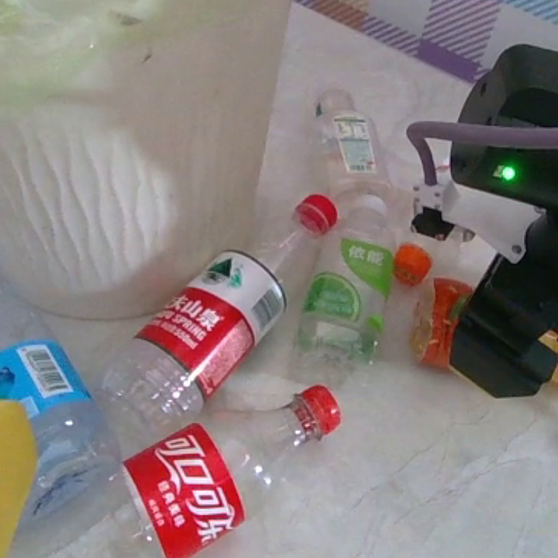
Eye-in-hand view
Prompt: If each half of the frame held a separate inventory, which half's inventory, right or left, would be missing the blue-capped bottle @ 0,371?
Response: right

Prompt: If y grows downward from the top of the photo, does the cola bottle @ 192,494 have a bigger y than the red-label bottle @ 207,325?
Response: yes

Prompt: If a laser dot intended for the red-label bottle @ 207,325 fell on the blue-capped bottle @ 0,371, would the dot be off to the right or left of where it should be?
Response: left

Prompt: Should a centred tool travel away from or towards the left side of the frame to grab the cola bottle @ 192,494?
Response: towards

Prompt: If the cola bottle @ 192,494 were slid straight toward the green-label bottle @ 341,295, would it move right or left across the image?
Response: right

